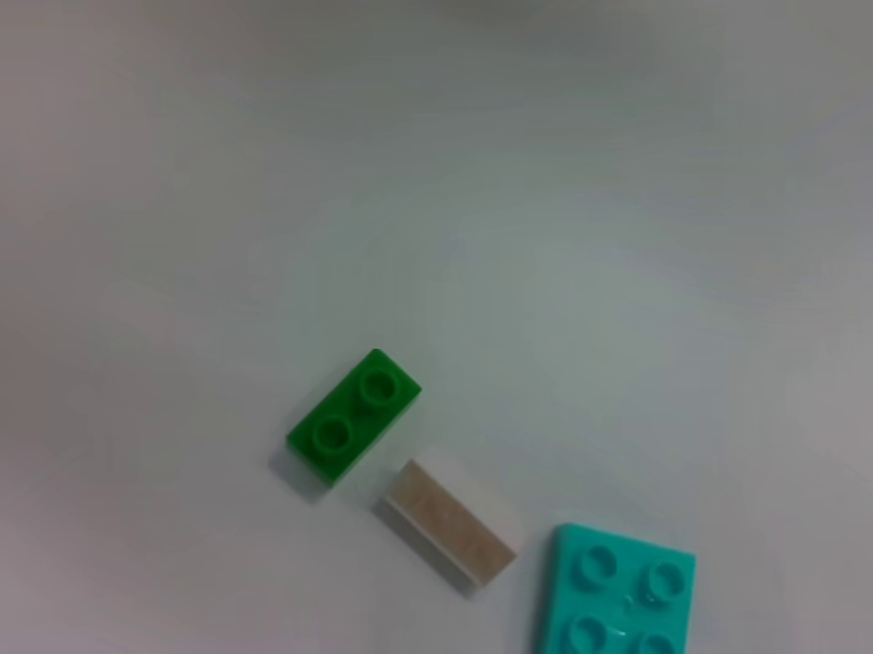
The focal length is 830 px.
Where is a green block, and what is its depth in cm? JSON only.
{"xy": [377, 391], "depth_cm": 19.3}
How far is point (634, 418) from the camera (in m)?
0.207
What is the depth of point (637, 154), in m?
0.231
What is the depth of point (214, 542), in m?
0.186
